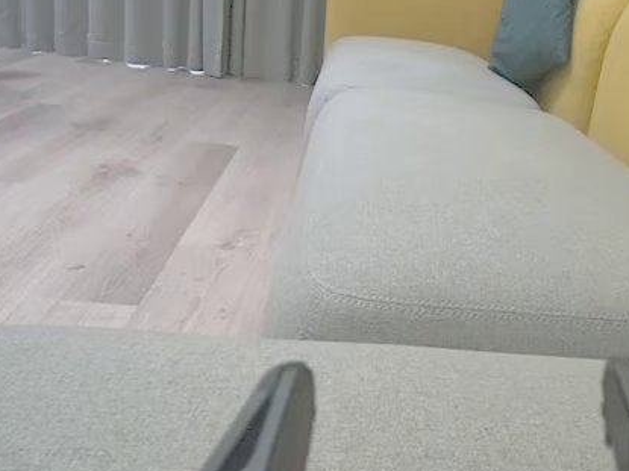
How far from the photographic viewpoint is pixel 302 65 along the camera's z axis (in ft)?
12.41

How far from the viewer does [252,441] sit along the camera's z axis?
0.09 m

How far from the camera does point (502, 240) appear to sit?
73.5 cm

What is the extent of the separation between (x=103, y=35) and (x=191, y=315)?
9.109 feet

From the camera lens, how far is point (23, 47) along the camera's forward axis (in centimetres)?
383.7

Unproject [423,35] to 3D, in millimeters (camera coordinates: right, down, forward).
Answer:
(411, -736, 2799)

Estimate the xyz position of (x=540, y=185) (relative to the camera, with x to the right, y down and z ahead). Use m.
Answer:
(0.286, -0.065, 0.921)

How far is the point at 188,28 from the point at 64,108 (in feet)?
3.78

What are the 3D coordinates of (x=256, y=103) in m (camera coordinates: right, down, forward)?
(-0.217, -0.534, 3.212)

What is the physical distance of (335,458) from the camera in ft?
1.18

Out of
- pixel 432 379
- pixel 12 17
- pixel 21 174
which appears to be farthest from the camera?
pixel 12 17

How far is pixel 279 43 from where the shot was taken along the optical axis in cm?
376.4

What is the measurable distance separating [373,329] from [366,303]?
0.03 m

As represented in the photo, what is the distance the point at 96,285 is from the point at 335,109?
0.54m

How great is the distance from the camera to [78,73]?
3.41 meters

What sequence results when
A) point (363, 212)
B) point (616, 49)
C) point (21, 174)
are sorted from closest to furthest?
point (363, 212)
point (616, 49)
point (21, 174)

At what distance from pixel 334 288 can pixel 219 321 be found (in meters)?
0.69

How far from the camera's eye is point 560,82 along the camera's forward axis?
5.981 feet

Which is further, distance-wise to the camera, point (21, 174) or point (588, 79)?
point (21, 174)

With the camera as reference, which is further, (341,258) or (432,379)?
(341,258)

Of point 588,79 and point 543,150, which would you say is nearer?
point 543,150

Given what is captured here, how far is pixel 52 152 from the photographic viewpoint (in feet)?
7.35

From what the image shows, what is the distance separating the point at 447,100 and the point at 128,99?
5.987ft
